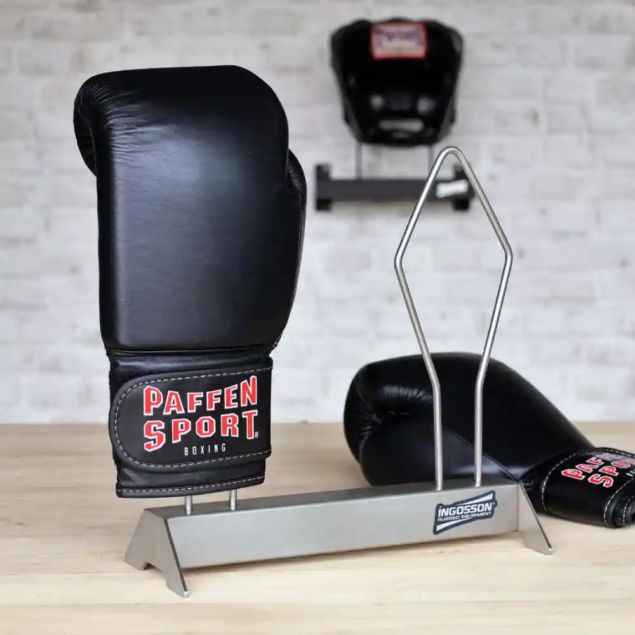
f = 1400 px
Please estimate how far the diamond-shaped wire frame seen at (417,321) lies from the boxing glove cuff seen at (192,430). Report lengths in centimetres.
That's roughly 20.0 cm.
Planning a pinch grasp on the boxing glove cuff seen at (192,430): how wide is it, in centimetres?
11.3 cm or so.
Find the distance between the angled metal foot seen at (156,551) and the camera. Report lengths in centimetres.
That's 98.8 cm.
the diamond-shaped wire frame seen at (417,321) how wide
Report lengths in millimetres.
It's about 68 mm across.
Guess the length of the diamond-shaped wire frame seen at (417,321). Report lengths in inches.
It's 10.2 in long.
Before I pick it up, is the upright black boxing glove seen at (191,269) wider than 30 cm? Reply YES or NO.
NO
